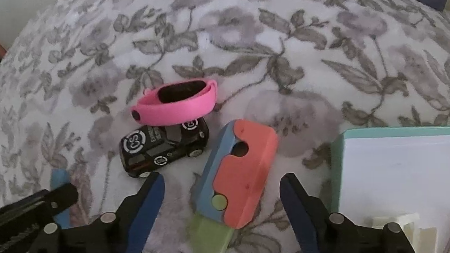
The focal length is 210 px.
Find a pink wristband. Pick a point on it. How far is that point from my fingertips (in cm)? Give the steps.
Where the fingertips would meet: pixel (221, 177), depth ≈ 12.9 cm
Pink wristband: pixel (182, 102), depth ≈ 14.0 cm
Ahead = object depth - fingertip depth = 14.0 - 12.9 = 1.1 cm
Right of the fingertips ≈ -2.6 cm
Down from the fingertips ≈ -4.8 cm
Total distance = √(ahead² + right² + down²) = √(1.1² + (-2.6)² + (-4.8)²) = 5.6 cm
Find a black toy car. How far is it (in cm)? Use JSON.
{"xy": [147, 149], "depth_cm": 14.1}
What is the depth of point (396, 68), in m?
0.16
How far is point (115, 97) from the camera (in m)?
0.20
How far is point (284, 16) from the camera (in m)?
0.21
